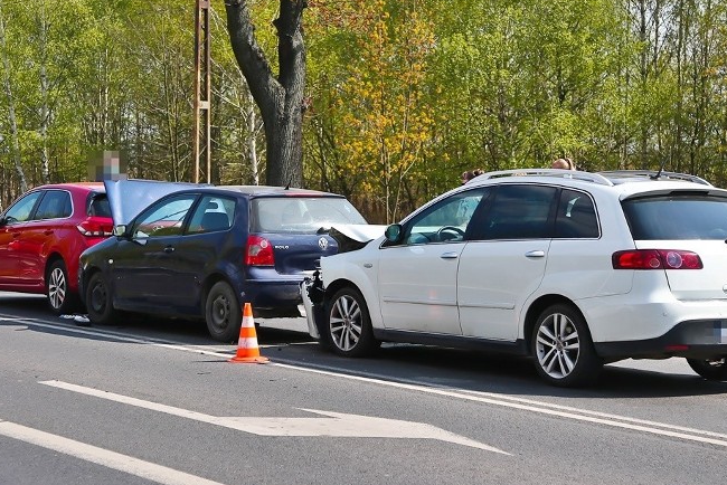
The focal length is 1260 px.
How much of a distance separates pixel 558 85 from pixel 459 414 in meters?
34.3

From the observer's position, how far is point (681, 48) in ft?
153

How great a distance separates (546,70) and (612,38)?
103 inches

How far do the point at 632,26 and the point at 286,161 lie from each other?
26.9m

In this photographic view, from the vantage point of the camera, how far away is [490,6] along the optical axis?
4188 cm

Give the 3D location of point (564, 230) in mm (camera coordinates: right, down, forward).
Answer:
(1538, -90, 9702)

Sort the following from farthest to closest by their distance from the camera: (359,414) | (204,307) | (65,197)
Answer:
(65,197)
(204,307)
(359,414)

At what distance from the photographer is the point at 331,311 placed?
11918 mm

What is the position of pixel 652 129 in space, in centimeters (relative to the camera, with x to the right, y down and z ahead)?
(1001, -393, 4384)

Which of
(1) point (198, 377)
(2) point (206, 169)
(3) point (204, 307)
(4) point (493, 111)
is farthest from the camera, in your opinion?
(4) point (493, 111)

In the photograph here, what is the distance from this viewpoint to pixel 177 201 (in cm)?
1407

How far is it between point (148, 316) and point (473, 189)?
665cm

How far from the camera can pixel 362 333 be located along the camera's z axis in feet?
37.7

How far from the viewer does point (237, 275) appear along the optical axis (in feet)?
41.9

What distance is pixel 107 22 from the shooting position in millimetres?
52869

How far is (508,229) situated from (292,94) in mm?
12084

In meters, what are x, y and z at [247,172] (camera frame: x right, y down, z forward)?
(-4.57, -2.76, 49.71)

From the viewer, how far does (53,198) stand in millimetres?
16624

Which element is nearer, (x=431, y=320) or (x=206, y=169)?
(x=431, y=320)

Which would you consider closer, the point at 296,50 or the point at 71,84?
the point at 296,50

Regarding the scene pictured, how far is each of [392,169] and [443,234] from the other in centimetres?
3303

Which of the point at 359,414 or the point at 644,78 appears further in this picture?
the point at 644,78

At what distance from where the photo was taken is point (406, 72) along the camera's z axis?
140 ft
